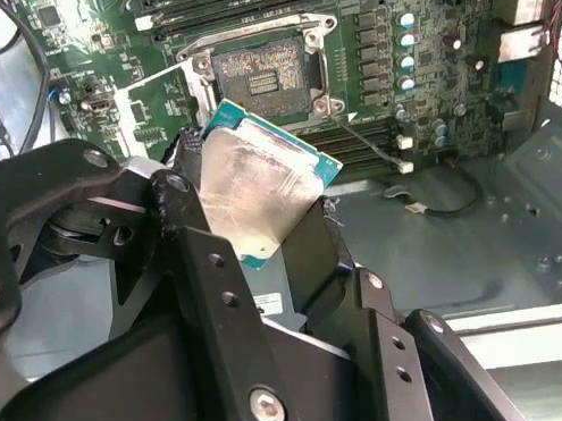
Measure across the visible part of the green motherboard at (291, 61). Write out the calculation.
True size ≈ 30.0 cm
Opposite edges: (50, 61), (522, 61)
Size in pixels = 522 - 50 = 472 px
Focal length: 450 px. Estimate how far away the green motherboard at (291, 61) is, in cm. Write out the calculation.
Depth = focal length · true size / size in pixels = 450 · 30.0 / 472 = 28.6 cm
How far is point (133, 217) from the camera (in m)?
0.106
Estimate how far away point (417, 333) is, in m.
0.108
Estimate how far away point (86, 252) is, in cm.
10.2
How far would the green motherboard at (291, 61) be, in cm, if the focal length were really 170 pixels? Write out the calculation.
Depth = focal length · true size / size in pixels = 170 · 30.0 / 472 = 10.8 cm
